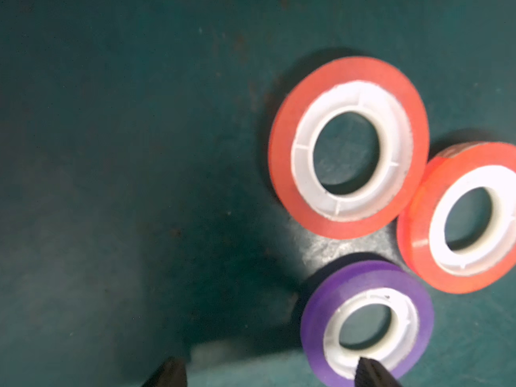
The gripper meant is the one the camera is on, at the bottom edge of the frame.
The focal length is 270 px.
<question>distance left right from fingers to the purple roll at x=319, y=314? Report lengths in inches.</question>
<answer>Right: 0.7 inches.</answer>
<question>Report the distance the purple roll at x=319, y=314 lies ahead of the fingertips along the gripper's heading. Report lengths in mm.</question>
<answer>10 millimeters.</answer>
